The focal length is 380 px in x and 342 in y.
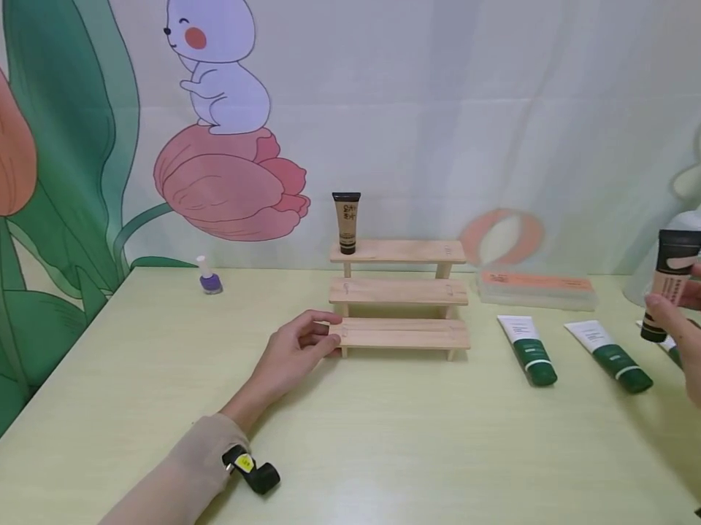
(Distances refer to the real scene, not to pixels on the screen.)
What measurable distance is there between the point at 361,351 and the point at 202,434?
0.244 metres

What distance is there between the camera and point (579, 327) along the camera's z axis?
1.914ft

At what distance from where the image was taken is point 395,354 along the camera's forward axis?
1.812ft

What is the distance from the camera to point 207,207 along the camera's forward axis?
0.622 m

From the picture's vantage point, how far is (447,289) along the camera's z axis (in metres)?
0.558

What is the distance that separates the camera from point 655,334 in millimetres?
412

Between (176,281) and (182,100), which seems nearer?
(182,100)

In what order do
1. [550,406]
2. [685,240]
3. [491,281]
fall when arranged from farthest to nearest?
[491,281], [550,406], [685,240]

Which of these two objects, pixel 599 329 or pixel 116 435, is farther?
pixel 599 329

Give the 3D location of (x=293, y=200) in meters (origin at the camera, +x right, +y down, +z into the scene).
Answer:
(-0.091, -0.111, 0.605)

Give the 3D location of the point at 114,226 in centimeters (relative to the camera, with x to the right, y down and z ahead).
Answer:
(-41.7, -7.1, 66.4)

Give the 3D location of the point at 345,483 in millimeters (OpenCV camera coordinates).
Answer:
(-5, 273, 420)

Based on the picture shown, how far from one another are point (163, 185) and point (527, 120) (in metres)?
0.542

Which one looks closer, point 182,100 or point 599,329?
point 182,100

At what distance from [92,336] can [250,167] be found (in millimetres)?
393

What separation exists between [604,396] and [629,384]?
37 millimetres

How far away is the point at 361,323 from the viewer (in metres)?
0.560

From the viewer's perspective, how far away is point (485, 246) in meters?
0.662

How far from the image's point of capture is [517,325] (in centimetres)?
58.2

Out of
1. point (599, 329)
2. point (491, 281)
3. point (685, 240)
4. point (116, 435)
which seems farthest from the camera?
point (491, 281)

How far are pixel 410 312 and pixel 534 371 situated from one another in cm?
20.8

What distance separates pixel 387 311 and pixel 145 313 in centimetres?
41.3

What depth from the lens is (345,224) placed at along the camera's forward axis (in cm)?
53.7
